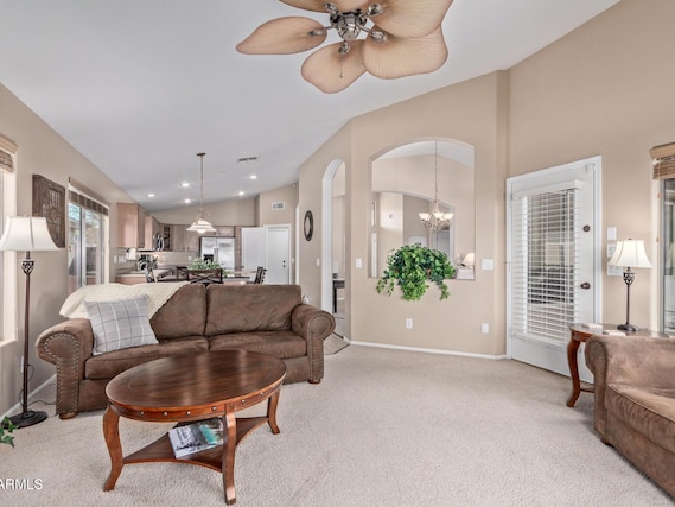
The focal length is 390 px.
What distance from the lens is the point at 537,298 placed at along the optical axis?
4.15 m

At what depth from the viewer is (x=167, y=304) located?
3.69 m

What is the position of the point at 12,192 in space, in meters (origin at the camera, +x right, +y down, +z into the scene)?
(-2.41, -0.45, 2.91)

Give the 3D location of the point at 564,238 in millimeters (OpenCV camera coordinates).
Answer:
(2240, -153, 3869)

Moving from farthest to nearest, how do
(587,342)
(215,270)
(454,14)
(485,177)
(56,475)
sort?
(215,270) > (485,177) > (454,14) > (587,342) > (56,475)

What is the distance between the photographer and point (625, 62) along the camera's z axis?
332cm

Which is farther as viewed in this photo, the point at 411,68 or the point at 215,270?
the point at 215,270

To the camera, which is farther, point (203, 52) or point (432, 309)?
point (432, 309)

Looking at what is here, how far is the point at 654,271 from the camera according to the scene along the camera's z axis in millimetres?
3133

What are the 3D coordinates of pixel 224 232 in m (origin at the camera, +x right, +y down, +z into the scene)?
(-3.12, -0.59, 10.86)

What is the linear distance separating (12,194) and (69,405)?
63.2 inches

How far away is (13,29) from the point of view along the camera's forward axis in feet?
6.81

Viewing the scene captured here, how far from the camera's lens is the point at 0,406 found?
8.95 feet

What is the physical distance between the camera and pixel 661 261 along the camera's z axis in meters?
3.10

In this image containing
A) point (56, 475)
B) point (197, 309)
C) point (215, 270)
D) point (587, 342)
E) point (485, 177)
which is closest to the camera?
point (56, 475)

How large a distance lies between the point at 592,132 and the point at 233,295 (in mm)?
3763

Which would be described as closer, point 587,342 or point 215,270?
point 587,342

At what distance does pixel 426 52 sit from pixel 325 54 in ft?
1.82

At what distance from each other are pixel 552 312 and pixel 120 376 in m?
3.85

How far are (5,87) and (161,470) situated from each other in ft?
9.10

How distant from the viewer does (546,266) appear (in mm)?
4051

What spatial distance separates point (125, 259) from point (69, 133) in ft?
13.8

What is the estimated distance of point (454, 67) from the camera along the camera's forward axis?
13.7ft
